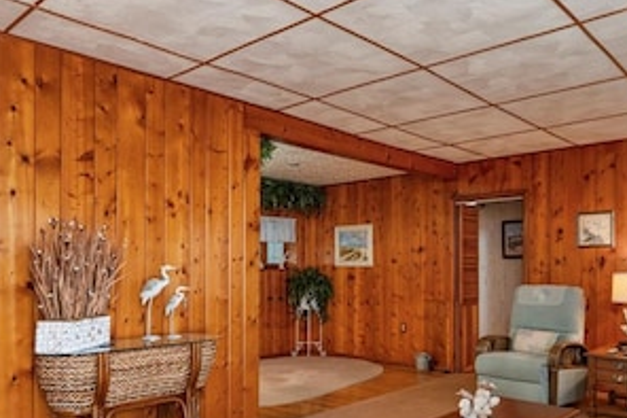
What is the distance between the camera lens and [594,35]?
9.25 feet

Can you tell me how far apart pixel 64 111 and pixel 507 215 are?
5.35m

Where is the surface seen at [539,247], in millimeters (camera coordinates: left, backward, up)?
(-2350, -5466, -416)

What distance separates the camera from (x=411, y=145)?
5.36m

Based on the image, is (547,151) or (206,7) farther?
(547,151)

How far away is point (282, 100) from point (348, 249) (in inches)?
146

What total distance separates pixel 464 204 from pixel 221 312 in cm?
354

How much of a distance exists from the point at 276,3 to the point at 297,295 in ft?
17.8

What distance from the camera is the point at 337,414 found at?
14.0ft

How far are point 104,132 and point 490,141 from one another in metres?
3.37

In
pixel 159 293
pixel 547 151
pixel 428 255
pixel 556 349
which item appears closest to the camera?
pixel 159 293

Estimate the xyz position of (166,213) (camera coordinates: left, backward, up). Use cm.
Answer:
(95, -367, -6)

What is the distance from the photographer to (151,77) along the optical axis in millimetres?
3661

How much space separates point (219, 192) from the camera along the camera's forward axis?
3.96 metres

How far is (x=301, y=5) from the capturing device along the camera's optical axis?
262cm

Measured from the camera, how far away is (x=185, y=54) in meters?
3.26

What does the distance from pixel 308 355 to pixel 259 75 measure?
16.0 ft

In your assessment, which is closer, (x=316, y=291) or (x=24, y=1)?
(x=24, y=1)

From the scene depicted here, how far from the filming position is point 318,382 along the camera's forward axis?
18.3ft

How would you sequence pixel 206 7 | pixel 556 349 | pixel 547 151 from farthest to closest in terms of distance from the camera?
1. pixel 547 151
2. pixel 556 349
3. pixel 206 7

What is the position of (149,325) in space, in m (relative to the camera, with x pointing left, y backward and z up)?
(1.03, -3.46, -0.76)

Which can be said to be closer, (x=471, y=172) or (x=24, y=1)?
(x=24, y=1)

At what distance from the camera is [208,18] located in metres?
2.79
